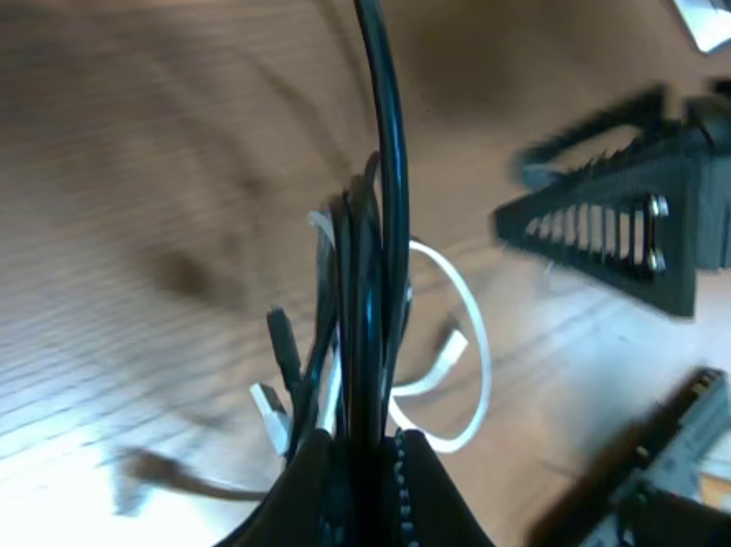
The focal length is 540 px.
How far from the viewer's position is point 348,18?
0.28 metres

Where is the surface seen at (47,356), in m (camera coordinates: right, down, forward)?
(-0.124, 0.033, 0.209)

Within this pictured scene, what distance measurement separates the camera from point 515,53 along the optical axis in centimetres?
36.3

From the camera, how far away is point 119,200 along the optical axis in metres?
0.22

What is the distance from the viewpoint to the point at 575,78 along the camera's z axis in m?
0.40

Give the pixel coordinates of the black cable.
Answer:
[388,167]

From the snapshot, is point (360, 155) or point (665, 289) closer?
point (665, 289)

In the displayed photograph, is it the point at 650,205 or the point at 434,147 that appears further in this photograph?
the point at 434,147

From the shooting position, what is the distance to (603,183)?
6.99 inches

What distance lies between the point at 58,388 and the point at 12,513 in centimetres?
4.9

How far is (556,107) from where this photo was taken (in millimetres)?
392

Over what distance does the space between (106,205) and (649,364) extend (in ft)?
1.51

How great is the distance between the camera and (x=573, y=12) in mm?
401

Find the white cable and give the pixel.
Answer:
[452,350]

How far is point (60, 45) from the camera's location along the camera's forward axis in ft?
0.68

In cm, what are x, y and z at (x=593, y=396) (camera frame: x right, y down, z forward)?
(18.3, 9.9, 42.9)

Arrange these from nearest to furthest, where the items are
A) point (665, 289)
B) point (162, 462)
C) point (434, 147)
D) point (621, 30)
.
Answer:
point (665, 289) → point (162, 462) → point (434, 147) → point (621, 30)

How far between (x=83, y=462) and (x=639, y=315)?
43.6 centimetres

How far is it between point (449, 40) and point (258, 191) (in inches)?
6.41
